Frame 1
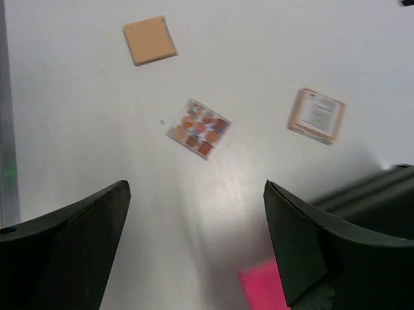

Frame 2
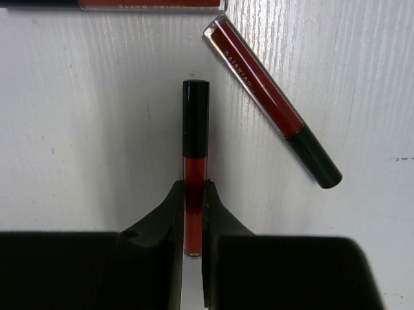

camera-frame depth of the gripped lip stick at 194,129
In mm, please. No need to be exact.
124 mm

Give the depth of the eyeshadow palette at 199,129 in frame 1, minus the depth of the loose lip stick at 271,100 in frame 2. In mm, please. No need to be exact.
253 mm

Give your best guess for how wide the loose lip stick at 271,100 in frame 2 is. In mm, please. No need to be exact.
13 mm

